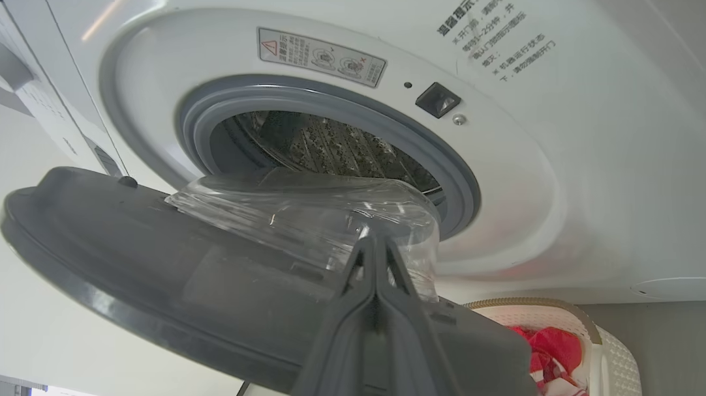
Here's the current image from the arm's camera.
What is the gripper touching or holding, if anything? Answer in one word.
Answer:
Door
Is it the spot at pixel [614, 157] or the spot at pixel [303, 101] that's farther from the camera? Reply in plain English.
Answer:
Between the spot at pixel [614, 157] and the spot at pixel [303, 101], the object deeper in the scene is the spot at pixel [303, 101].
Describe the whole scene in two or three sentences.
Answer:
A dark gripper reaches toward the open door of a white front-loading washing machine, whose round opening has a grey rubber rim and a metal drum inside. A warning label and printed Chinese text are on the machine's front. At the lower right, a light-coloured basket holds red and white fabric.
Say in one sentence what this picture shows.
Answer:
The picture shows a gripper at the open door of a white front-loading washing machine, with a laundry basket nearby.
